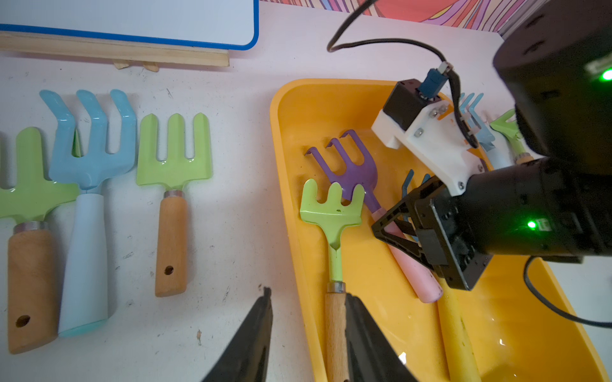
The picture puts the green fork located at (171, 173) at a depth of 22.6 centimeters.
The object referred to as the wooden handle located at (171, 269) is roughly 8.1 centimeters long.
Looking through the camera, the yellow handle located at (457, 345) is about 21.1 centimeters away.
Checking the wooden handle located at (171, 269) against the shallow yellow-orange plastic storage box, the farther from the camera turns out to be the shallow yellow-orange plastic storage box.
